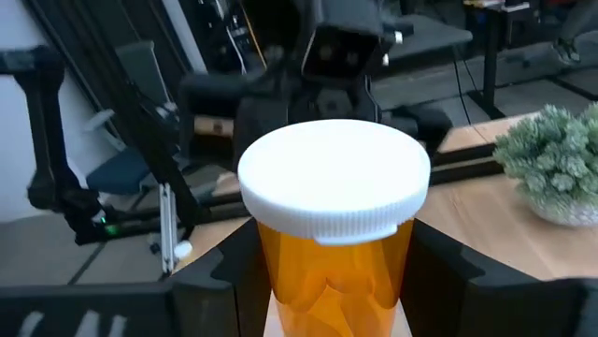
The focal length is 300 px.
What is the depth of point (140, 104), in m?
0.474
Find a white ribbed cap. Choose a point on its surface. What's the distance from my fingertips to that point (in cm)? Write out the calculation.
Where the fingertips would meet: pixel (334, 219), depth: about 10.9 cm
White ribbed cap: pixel (334, 172), depth: about 7.5 cm
Ahead = object depth - fingertip depth = 7.5 - 10.9 = -3.4 cm
Right of the fingertips: about -0.3 cm
Down from the fingertips: about -1.7 cm
Total distance = sqrt(ahead^2 + right^2 + down^2) = sqrt((-3.4)^2 + (-0.3)^2 + (-1.7)^2) = 3.8 cm
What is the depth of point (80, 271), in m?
1.916
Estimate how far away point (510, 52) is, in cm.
305.6
